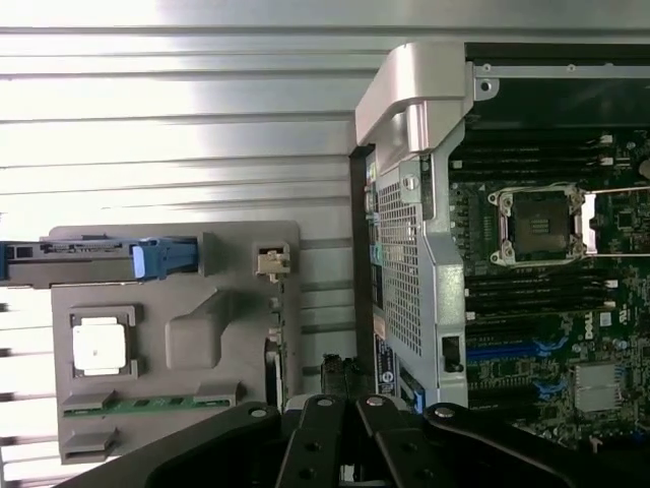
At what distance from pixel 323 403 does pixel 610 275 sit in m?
0.399

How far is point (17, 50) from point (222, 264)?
25.8 centimetres

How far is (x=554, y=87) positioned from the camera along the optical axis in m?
0.238

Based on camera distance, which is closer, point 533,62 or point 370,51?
point 533,62

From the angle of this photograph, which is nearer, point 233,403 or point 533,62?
point 533,62

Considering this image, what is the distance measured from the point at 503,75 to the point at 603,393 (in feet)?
1.113

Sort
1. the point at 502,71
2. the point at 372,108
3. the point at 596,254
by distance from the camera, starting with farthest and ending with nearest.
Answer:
the point at 596,254 → the point at 372,108 → the point at 502,71

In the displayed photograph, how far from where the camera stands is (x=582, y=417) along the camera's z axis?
0.389m

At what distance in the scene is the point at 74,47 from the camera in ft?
1.148

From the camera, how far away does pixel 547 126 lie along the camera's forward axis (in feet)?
1.213

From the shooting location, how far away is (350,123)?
366 millimetres

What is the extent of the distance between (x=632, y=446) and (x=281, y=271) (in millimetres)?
399

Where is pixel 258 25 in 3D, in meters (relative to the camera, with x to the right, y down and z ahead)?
(-0.060, -0.203, 0.362)

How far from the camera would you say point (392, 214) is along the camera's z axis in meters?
0.288

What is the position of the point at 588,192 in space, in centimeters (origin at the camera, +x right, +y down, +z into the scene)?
(24.9, -5.3, 37.3)

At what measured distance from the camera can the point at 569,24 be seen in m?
0.384

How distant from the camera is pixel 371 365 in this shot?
0.370 m

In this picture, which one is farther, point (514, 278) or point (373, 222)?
point (514, 278)

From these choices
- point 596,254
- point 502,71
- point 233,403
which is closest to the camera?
point 502,71

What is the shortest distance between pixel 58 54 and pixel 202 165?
0.516ft

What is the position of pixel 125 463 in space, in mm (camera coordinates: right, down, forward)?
(-39, 42, 78)

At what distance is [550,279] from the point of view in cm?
38.0

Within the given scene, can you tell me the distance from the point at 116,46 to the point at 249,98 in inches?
4.92
